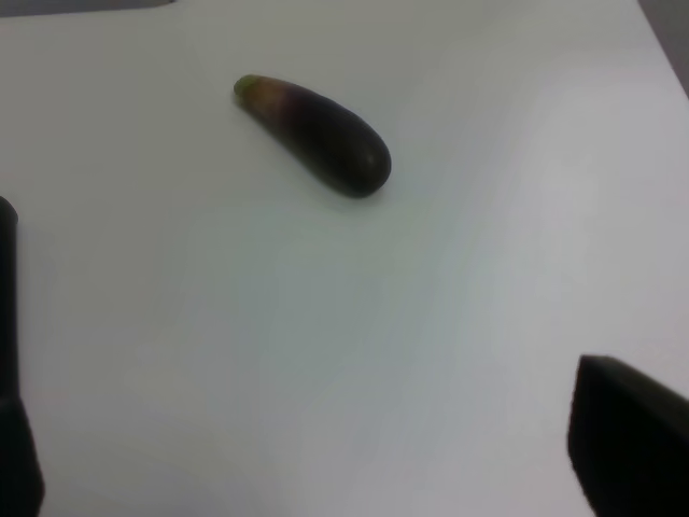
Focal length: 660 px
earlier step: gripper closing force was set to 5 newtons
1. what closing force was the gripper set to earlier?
5 newtons
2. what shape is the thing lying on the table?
it's long and rounded, wider at one end and tapering toward the other.
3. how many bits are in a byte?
eight bits
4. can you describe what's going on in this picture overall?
a dark purple eggplant with a greenish tip lies on a plain, pale tabletop. black parts, probably the gripper's, poke in at the left and right edges. the rest of the table is mostly empty.
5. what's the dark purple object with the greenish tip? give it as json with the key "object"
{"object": "eggplant"}
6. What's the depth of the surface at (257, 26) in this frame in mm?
550
